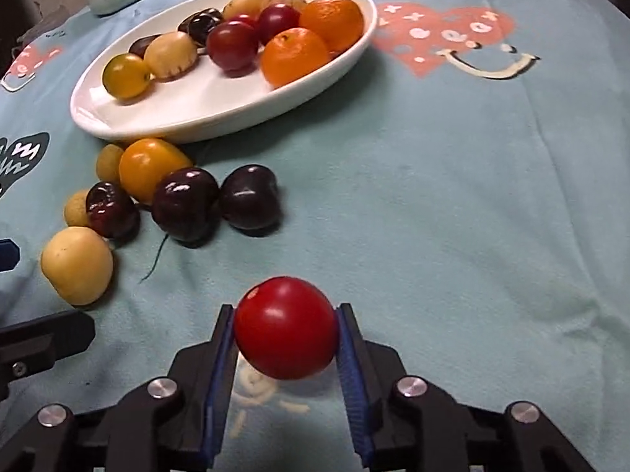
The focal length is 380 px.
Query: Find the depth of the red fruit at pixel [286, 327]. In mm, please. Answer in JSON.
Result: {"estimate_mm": 102}
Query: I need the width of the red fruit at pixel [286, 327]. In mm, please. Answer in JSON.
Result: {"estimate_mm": 30}
